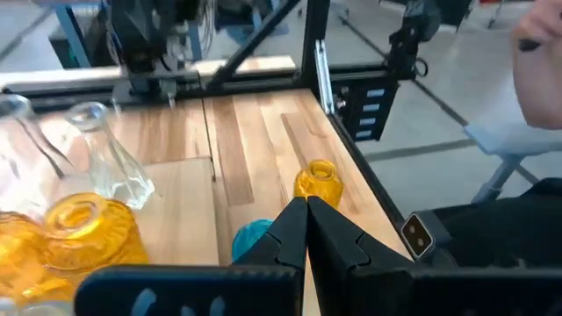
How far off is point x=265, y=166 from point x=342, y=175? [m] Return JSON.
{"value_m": 0.129}
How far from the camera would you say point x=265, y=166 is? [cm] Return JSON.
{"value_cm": 47.9}
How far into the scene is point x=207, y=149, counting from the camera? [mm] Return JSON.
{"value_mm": 503}
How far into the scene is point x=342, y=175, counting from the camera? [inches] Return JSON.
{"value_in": 18.4}
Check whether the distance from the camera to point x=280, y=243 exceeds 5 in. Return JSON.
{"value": false}
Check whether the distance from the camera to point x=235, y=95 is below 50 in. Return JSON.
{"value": true}
